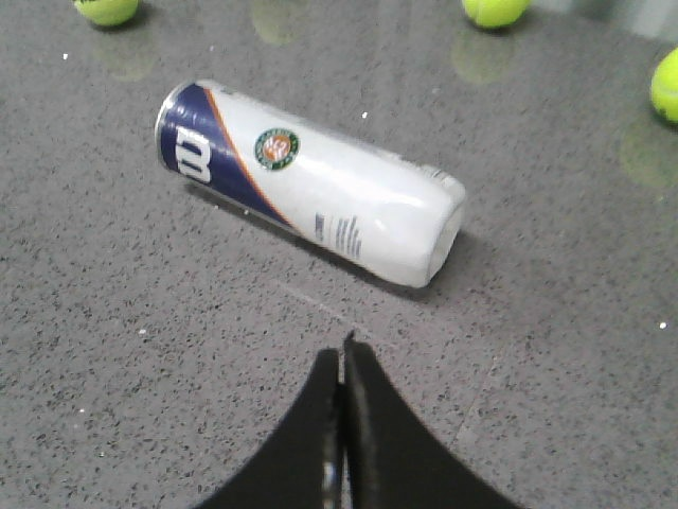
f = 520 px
As the crow flies, the surface at [525, 65] to the surface at [288, 391] is 39.7 cm.
The z-distance from the camera to the surface at [525, 65] is 51.3 cm.
From the surface at [268, 268] to the surface at [120, 306] it is 9.7 cm.
Of the surface at [268, 268] and the surface at [507, 391], nearest the camera position is the surface at [507, 391].
From the lens, the surface at [288, 391] is about 30.1 cm away.
